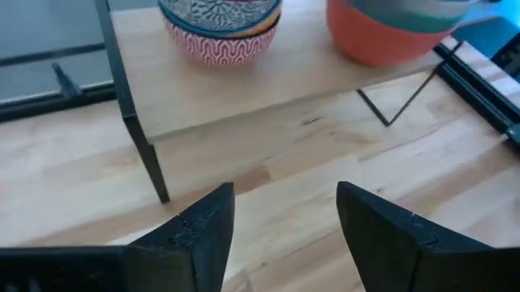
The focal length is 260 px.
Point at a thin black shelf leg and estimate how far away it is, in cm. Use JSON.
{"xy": [145, 148], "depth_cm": 23.9}
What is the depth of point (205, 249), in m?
0.067
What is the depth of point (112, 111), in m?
0.425
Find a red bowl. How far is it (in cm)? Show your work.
Pixel: (379, 45)
Endpoints: (327, 25), (426, 51)
Apparent span = √((426 − 327)² + (51 − 25)²) = 102 px
True span ≈ 11.5 cm
Depth = focal length × true span ÷ apparent span = 260 × 11.5 ÷ 102 = 29.3 cm
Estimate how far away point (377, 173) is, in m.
0.426
